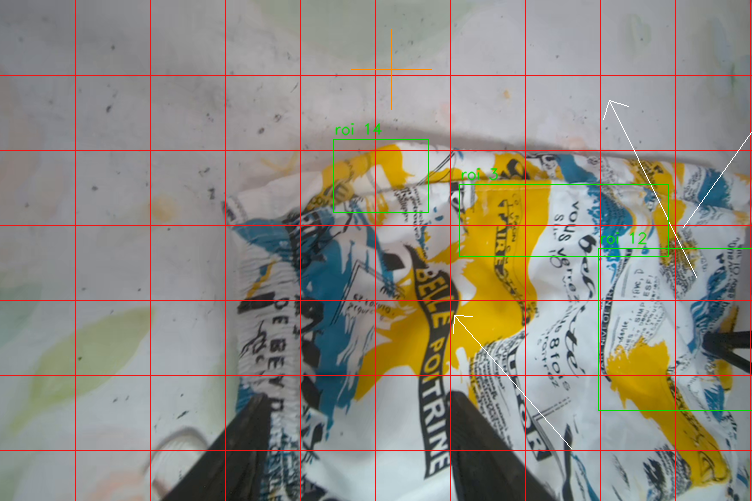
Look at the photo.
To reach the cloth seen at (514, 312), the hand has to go right.
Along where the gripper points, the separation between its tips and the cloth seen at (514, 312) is 3 in.
